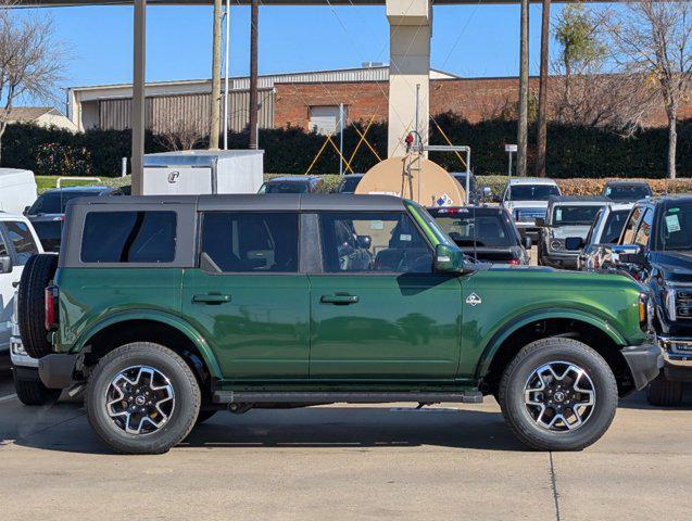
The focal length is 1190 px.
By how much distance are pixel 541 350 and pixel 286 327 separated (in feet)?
6.24

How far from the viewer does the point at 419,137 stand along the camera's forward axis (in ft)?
80.5

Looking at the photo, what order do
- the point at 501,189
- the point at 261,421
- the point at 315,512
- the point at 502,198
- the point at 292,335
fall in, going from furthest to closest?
the point at 501,189 → the point at 502,198 → the point at 261,421 → the point at 292,335 → the point at 315,512

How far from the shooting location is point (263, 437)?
9.80m

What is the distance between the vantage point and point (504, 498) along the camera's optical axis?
7523 mm

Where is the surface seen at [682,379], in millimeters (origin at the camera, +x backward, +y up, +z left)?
(-10281, -1029, -2914)

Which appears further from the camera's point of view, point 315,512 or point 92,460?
point 92,460

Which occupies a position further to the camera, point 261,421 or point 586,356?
point 261,421

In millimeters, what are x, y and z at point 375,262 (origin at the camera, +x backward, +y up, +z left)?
(-8977, -12, -222)

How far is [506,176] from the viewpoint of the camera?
154 feet

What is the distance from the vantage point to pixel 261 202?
9102 mm

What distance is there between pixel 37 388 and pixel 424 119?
21839 millimetres

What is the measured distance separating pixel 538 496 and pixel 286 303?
239 centimetres

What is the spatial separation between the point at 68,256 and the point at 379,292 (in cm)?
237

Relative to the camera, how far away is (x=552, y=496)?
24.8 feet

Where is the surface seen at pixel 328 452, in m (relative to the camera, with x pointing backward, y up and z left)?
(-9.12, -1.47, 0.13)

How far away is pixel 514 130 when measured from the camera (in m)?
51.2

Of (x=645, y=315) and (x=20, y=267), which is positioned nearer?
(x=645, y=315)

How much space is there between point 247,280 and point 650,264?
4.41 metres

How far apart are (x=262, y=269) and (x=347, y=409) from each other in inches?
102

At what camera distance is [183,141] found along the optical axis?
54969 mm

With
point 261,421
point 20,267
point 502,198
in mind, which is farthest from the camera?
point 502,198

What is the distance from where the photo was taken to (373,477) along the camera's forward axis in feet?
26.8
